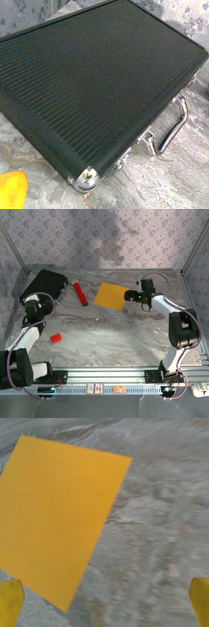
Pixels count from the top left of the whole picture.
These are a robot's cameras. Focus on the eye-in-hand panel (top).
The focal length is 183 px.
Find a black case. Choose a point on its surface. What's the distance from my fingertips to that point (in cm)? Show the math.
Where the fingertips would meet: pixel (117, 180), depth ≈ 9.3 cm
Black case: pixel (84, 88), depth ≈ 20.5 cm
Forward = object depth - fingertip depth = 20.5 - 9.3 = 11.2 cm
Right of the fingertips ≈ -3.5 cm
Down from the fingertips ≈ -6.1 cm
Distance = √(forward² + right² + down²) = √(11.2² + (-3.5)² + (-6.1)²) = 13.2 cm
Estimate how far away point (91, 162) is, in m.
0.162
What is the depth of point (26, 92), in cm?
18.6
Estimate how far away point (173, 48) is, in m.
0.286
